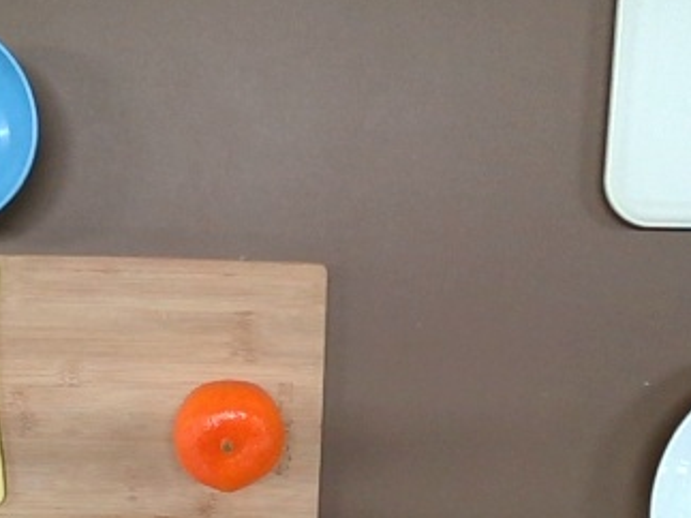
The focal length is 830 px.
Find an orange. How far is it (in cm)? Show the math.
Pixel: (229, 427)
Edge pixels: (176, 451), (281, 416)
Size in pixels = sqrt((281 - 176)^2 + (451 - 416)^2) = 111 px
Real size ≈ 7.3 cm
Distance from the camera = focal length * real size / size in pixels = 830 * 7.3 / 111 = 54.6 cm
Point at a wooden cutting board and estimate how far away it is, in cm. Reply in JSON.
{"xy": [105, 341], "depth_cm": 58.0}
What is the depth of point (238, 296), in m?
0.577
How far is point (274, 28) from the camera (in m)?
0.562
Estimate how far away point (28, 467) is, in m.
0.592
